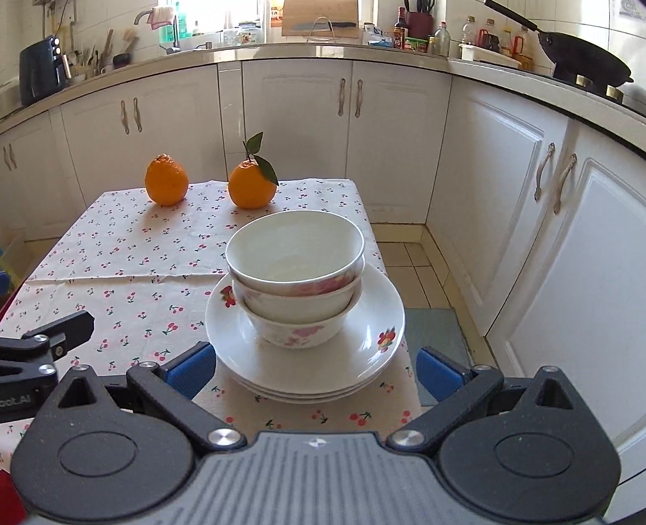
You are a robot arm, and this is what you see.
What's the straight distance from the cherry-print tablecloth near (x=118, y=256) over to pixel (x=444, y=272)? (in centimetres) Just the number.
Answer:
108.9
how far apart pixel (x=523, y=205) and pixel (x=547, y=379)
(in centimetres) Just the number.
Answer:
74.3
How far from the camera would you say the cherry-print tablecloth near (x=118, y=256) is? (in centimetres) Just the number.
Answer:
39.8
Determine whether pixel (x=312, y=159) or pixel (x=547, y=379) is closer to the camera.
Answer:
pixel (x=547, y=379)
Guess how far pixel (x=444, y=272) is from the lens. (in centimetres) Just the number.
Answer:
115.4
Of pixel (x=523, y=205) and pixel (x=396, y=346), which lies nearer to the camera?
Answer:
pixel (x=396, y=346)
